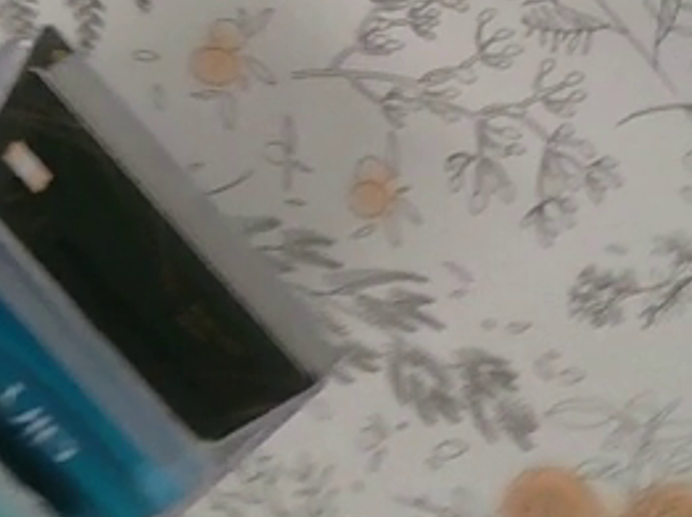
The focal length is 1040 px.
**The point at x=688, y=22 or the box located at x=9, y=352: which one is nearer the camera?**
The box located at x=9, y=352

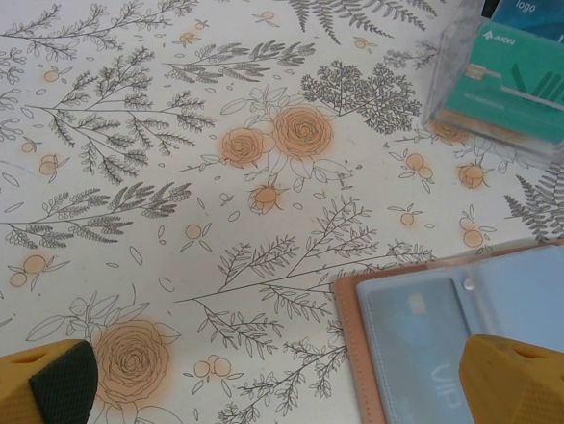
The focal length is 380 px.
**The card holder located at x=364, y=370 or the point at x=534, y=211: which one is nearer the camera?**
The card holder located at x=364, y=370

